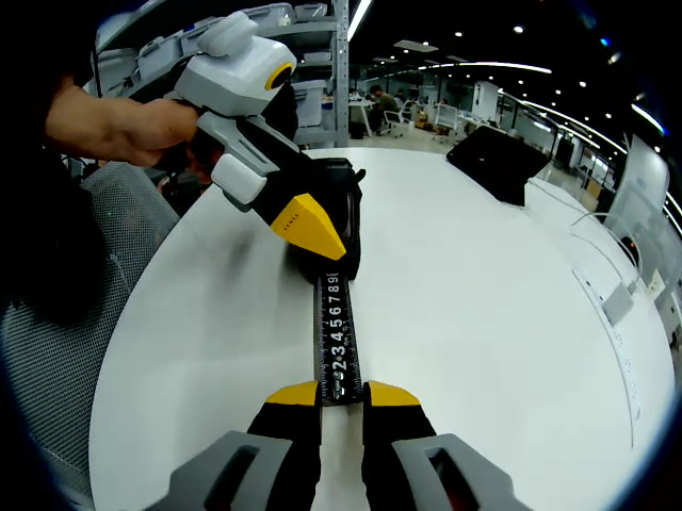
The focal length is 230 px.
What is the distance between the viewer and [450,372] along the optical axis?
5.22 inches

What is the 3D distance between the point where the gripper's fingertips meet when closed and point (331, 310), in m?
0.042

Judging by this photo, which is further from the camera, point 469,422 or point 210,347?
point 210,347

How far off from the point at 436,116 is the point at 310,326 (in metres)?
5.076

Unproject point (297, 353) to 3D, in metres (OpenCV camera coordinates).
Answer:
(-0.031, 0.057, 0.145)

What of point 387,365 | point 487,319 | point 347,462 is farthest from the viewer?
point 487,319

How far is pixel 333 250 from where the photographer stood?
14.7cm

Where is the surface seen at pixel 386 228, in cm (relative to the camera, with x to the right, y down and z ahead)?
(4.8, -4.7, 24.8)

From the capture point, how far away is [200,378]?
0.124 meters

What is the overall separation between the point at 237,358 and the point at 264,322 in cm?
3.6

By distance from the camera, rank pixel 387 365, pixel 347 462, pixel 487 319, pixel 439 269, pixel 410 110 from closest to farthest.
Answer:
1. pixel 347 462
2. pixel 387 365
3. pixel 487 319
4. pixel 439 269
5. pixel 410 110

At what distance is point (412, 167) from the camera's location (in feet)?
1.340

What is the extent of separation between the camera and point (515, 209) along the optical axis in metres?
0.314

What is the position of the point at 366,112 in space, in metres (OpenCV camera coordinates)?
(0.394, -2.793, 3.262)

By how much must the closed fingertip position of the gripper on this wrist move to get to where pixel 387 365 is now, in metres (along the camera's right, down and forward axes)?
(0.025, 0.002, 0.013)

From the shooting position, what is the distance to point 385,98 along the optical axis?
313.3 cm

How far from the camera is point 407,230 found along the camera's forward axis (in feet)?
0.810

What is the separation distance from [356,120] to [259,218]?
398.3cm

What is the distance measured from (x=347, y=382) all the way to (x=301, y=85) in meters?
1.135

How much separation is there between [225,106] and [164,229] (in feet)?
0.846

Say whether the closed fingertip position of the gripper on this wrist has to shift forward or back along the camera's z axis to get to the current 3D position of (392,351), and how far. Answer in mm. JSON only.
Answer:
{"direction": "forward", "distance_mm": 20}

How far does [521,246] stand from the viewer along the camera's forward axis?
236 mm

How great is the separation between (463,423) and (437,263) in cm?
14.8

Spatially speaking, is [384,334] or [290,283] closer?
[384,334]

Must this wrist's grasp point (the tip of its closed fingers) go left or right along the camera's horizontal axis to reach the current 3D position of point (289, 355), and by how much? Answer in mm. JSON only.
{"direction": "left", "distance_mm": 41}

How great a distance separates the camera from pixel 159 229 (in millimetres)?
255
